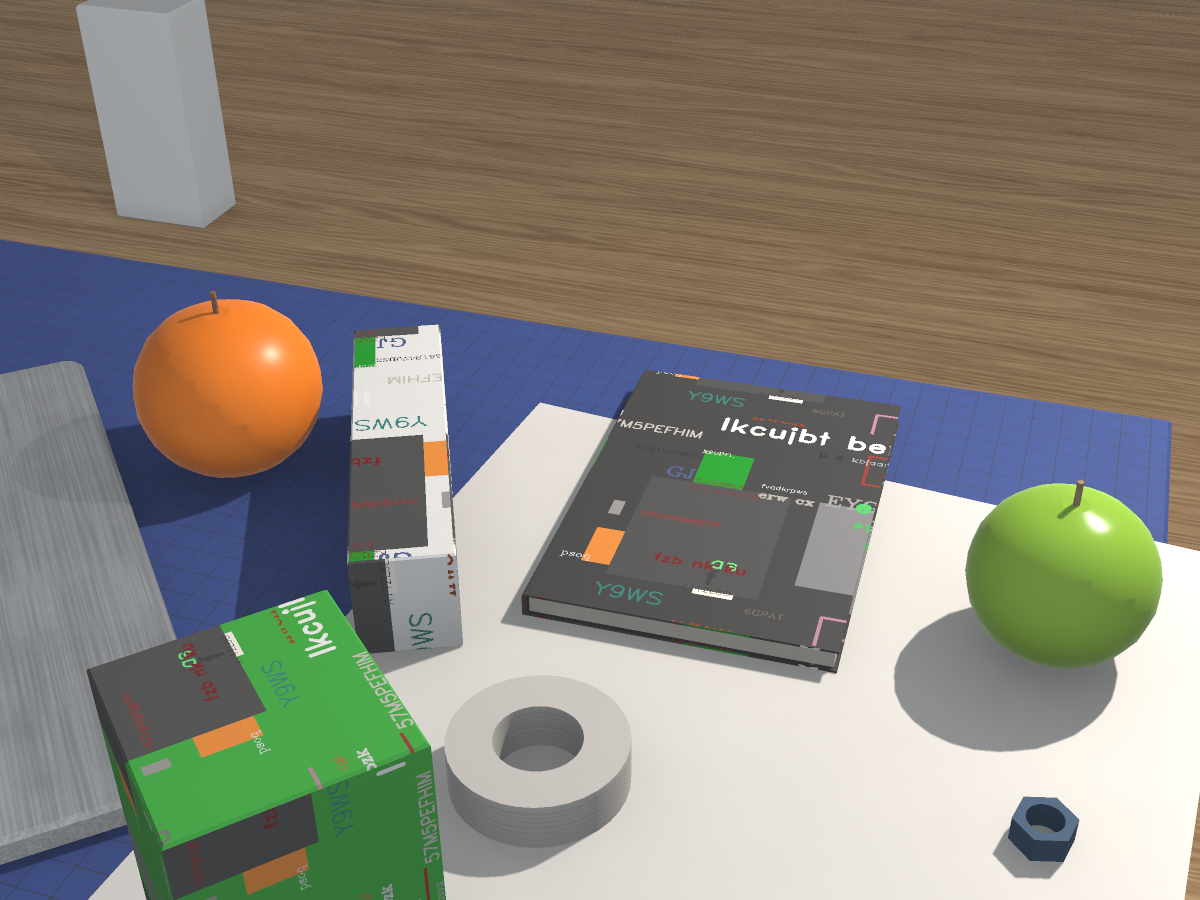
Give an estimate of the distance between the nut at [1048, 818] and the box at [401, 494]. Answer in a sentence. The direct distance between the nut at [1048, 818] and the box at [401, 494] works out to 270 millimeters.
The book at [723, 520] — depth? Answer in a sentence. The distance from the camera to the book at [723, 520] is 638 millimeters.
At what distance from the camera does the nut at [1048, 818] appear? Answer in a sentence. From where the picture was taken, the nut at [1048, 818] is about 504 millimeters away.
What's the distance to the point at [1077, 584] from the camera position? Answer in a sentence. The distance from the camera to the point at [1077, 584] is 533 millimeters.
